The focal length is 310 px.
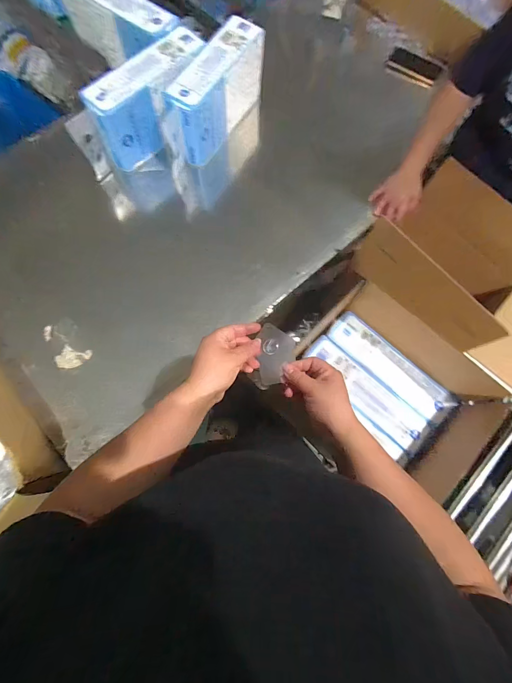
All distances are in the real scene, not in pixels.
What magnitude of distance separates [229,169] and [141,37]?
34.4cm

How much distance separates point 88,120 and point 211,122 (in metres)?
0.272

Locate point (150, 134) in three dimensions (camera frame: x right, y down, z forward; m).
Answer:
(-0.259, -0.509, 0.757)

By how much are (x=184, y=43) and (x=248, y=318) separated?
0.651 metres

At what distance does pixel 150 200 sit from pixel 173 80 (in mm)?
304

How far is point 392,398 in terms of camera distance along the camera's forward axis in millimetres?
679

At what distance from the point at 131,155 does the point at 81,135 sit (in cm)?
11.5

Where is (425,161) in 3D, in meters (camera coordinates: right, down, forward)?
(0.405, -0.430, 0.734)

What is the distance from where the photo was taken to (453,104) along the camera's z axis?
0.653m

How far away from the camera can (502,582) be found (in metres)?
0.859

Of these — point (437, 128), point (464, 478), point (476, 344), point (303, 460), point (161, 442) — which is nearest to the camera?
point (161, 442)

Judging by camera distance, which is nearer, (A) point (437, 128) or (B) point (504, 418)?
(A) point (437, 128)

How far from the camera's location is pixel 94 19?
0.762 meters

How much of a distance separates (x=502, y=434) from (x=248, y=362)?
0.983 metres

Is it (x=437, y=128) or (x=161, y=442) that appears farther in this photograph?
(x=437, y=128)

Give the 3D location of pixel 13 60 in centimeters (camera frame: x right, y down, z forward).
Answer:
(-104.6, -121.1, 132.6)

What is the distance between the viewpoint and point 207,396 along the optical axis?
421 mm

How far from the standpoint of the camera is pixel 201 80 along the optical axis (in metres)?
0.683

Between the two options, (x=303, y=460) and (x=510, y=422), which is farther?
(x=510, y=422)

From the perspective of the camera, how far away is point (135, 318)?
69.1 cm

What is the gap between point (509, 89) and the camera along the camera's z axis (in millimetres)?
577

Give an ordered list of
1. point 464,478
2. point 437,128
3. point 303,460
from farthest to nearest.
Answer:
point 464,478, point 437,128, point 303,460

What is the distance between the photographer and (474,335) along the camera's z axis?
0.591 m
